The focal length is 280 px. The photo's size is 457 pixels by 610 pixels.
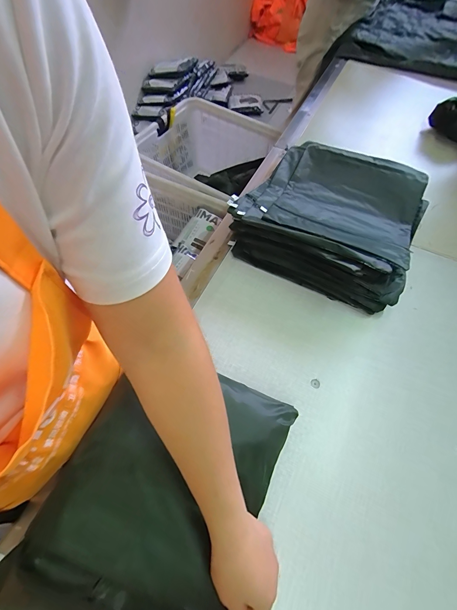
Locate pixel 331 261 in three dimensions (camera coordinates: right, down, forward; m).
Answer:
(0.173, -0.073, 0.474)

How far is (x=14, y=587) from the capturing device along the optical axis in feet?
0.856

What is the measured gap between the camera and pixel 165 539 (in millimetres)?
295

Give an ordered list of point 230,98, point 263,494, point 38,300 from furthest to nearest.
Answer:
point 230,98
point 263,494
point 38,300

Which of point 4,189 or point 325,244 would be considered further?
point 325,244

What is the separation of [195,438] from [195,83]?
226.5 cm

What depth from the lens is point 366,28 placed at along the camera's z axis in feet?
3.282

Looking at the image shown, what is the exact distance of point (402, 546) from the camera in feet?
1.186

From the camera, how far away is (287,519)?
1.195ft

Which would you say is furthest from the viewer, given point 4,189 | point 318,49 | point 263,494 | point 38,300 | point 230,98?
point 230,98

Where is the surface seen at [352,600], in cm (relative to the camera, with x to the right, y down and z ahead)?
(14.7, 35.0, 33.4)

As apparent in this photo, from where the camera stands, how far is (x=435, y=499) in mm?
384

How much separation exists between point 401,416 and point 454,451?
0.257 ft

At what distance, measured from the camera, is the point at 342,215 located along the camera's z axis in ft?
1.901

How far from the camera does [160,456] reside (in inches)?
12.64

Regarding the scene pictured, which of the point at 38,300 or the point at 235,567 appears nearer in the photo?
the point at 38,300

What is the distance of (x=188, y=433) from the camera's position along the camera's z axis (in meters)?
0.259

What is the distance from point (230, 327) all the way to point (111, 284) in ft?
0.990

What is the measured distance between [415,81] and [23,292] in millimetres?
1271

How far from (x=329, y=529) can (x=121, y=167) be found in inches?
18.30

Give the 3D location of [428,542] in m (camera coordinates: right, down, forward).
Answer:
(0.258, 0.306, 0.363)

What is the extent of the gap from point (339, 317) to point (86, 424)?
42.4cm
